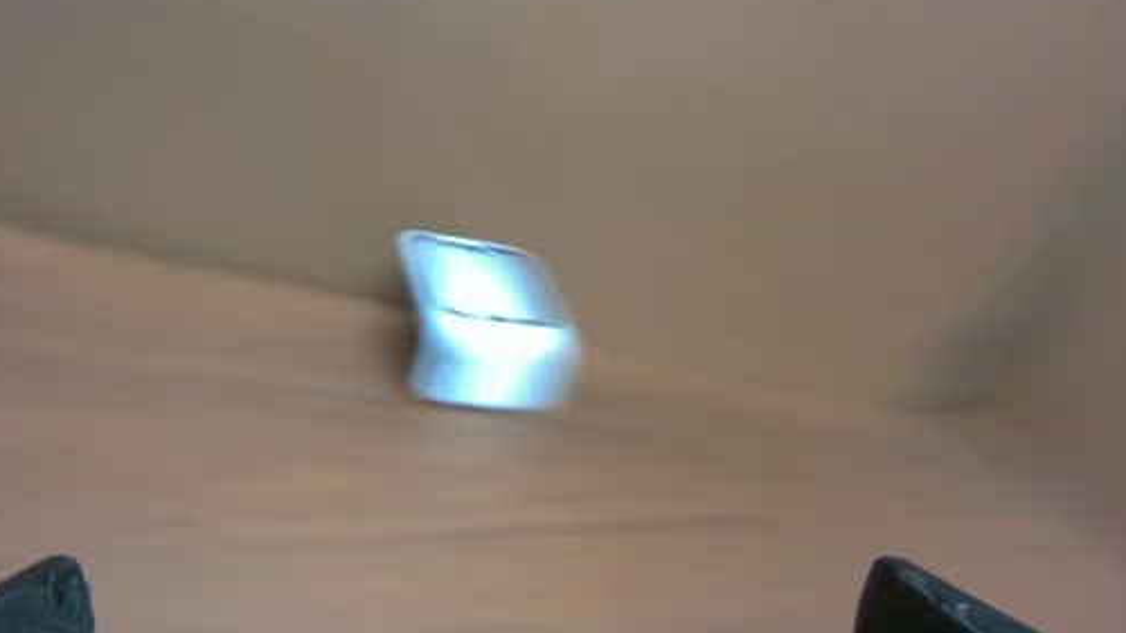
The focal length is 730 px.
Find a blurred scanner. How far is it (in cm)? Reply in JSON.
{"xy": [485, 323], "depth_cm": 51.6}
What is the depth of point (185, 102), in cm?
53.6
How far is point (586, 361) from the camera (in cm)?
68.3
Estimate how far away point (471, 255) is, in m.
0.564
